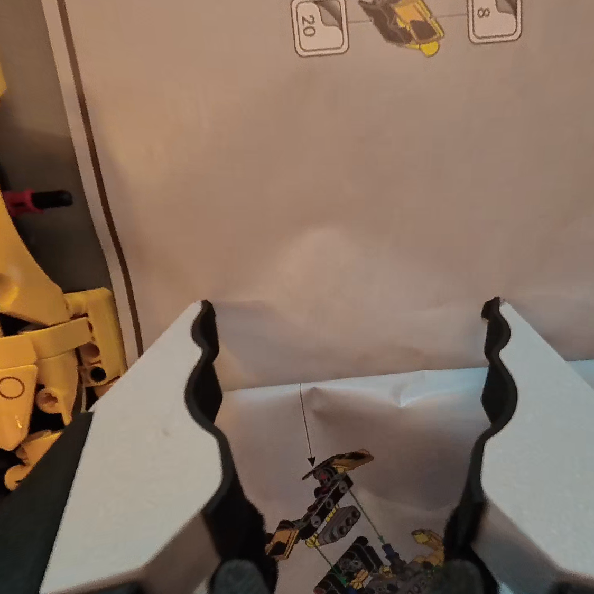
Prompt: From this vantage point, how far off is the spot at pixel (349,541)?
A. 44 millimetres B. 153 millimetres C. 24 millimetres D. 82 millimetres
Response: B

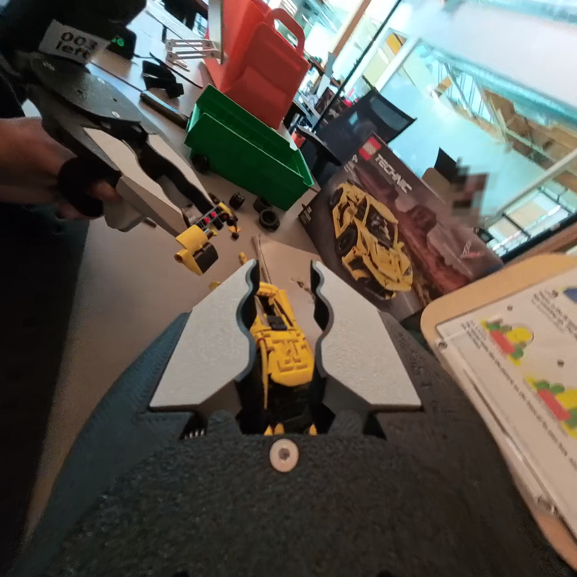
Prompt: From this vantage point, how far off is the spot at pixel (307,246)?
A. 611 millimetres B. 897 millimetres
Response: A

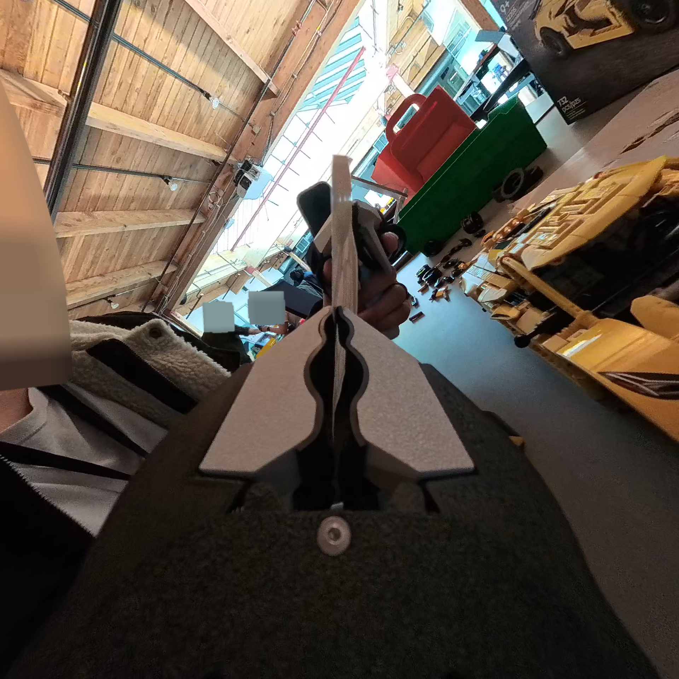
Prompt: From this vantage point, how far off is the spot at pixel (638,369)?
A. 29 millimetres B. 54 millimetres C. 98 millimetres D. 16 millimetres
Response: C

